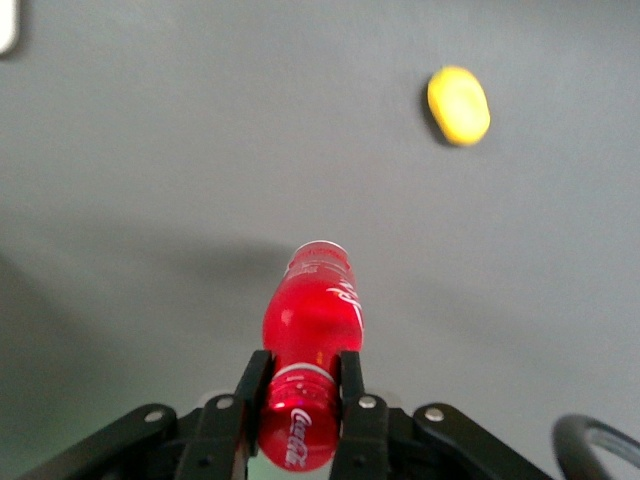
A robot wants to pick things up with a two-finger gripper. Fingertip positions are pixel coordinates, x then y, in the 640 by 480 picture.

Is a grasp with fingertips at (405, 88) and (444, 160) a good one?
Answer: No

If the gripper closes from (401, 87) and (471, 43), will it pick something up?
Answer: No

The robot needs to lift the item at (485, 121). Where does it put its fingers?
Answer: [[423, 122], [485, 91]]

